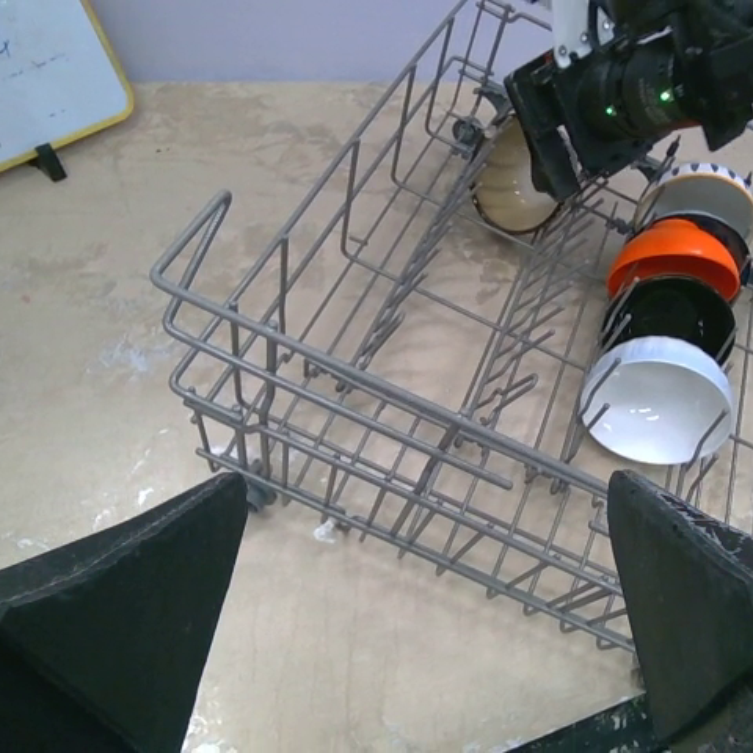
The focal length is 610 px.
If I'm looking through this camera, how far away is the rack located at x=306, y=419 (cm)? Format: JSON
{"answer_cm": 49.9}
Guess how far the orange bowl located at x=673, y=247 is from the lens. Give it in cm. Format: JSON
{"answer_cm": 50.9}
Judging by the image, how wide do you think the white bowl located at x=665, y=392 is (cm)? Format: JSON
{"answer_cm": 11.6}
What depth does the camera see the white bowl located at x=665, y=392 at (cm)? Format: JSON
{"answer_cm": 48.4}
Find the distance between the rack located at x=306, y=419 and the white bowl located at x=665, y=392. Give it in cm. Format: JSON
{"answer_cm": 29.0}
